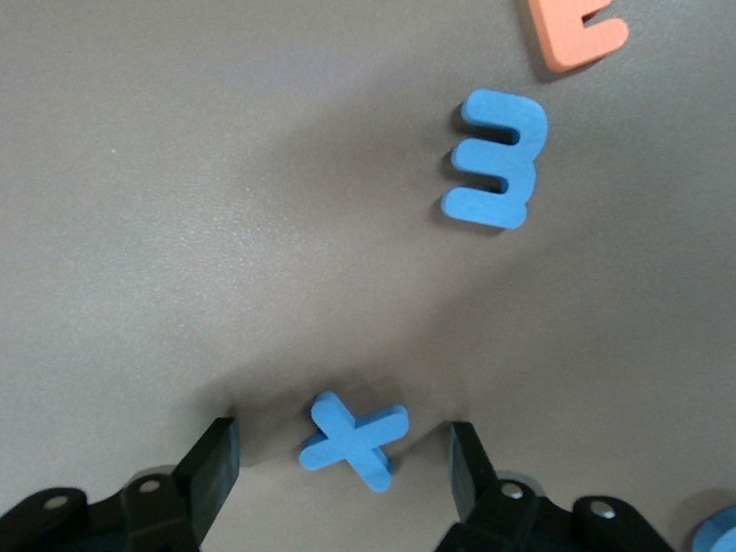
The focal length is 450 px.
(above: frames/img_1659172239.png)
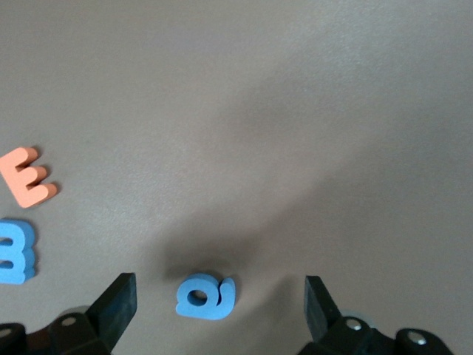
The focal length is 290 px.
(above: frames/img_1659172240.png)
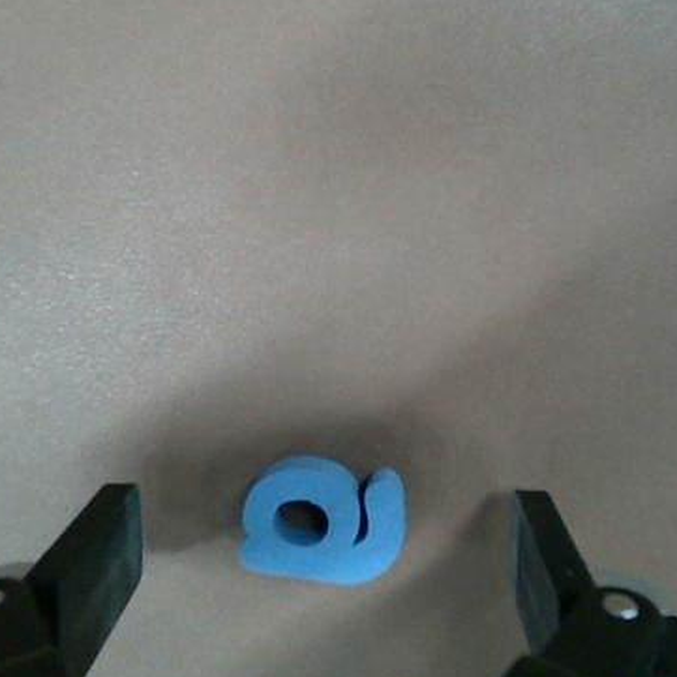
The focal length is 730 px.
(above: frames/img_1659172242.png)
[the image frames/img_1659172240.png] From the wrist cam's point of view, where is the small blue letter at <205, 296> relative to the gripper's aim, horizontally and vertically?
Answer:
0.4 in to the left, then 0.3 in down
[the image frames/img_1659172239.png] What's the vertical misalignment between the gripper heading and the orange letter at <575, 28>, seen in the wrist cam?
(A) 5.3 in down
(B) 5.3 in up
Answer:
(B)
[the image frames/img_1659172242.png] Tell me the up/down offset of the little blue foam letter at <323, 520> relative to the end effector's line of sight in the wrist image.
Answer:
0.3 in up
